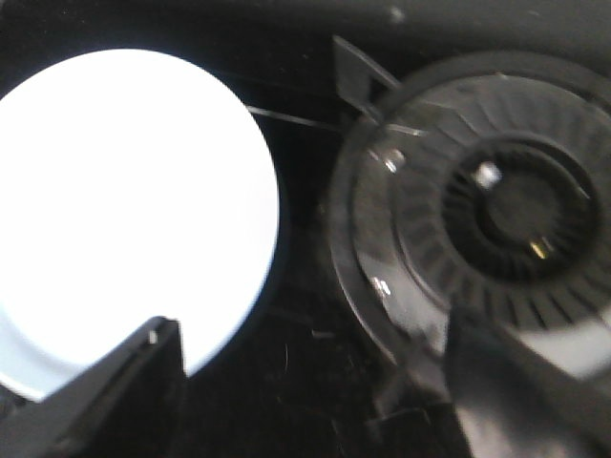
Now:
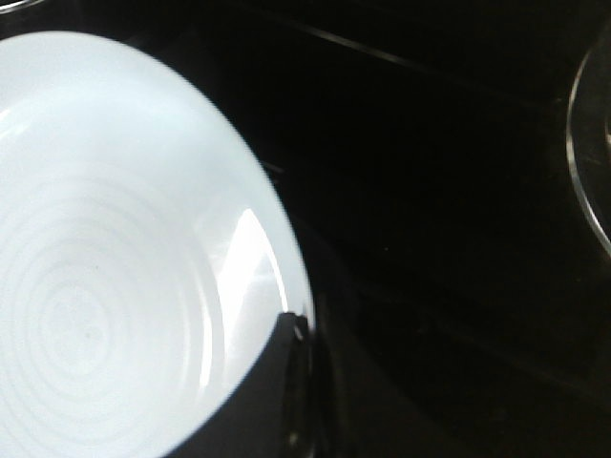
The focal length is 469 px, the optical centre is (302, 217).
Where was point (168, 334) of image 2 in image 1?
out of view
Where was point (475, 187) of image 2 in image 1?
[273, 291]
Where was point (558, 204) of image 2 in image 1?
[336, 297]
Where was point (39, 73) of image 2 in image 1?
out of view
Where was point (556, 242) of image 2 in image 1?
[337, 330]
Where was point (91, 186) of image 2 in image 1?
out of view
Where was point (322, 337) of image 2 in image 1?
on the gripper
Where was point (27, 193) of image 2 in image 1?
out of view
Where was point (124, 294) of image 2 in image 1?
out of view
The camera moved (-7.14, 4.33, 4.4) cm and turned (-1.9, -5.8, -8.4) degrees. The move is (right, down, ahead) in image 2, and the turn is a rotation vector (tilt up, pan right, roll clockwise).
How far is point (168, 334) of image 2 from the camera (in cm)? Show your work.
In image 1: out of view, so can't triangulate
Depth by eye: about 14.1 cm
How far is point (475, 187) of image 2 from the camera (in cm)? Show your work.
In image 1: (273, 291)
Lens distortion: small
Corrected for the turn = (273, 291) rotated by (1.9, 5.8, 8.4) degrees = (311, 274)
Disparity in x = 311 - 475 = -164 px
Pixels from centre = 311 - 302 = 9 px
Depth = (focal length * move right - pixels from centre * move ahead) / disparity = (469 * (-7.14) - 9 * 4.4) / (-164) = (-3348.66 - 39.6) / (-164) = -3388.26 / (-164) = 20.7 cm
